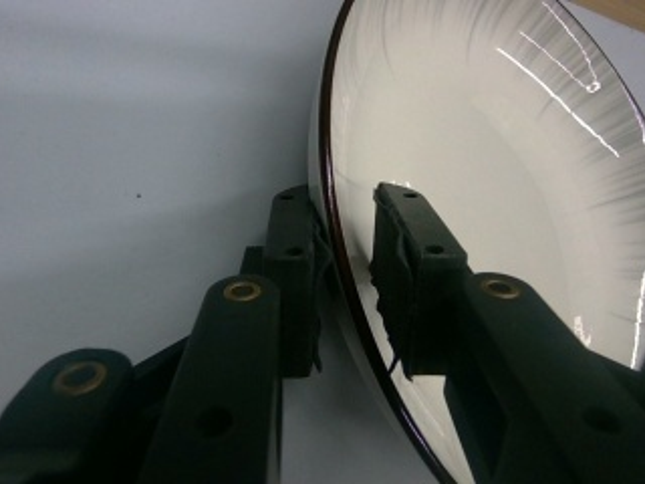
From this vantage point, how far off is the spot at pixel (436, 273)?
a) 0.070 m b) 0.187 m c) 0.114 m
a
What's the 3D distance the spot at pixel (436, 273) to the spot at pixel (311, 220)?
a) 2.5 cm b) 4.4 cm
a
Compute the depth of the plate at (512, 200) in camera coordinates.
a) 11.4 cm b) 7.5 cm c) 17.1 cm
c
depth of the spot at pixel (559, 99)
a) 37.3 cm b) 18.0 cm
b
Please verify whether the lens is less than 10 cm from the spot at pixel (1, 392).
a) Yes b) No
a
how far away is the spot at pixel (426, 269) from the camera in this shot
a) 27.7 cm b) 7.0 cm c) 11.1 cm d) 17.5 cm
b
